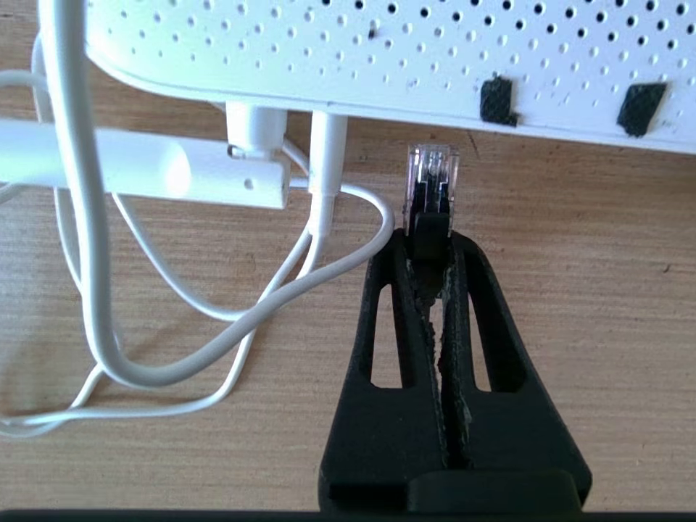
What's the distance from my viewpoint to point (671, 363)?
around 17.4 cm
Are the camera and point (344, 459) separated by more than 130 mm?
nope
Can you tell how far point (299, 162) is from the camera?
around 14.9 cm
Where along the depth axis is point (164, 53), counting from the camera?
around 11.0 cm
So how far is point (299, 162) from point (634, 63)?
around 9.6 cm
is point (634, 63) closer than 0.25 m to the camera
yep
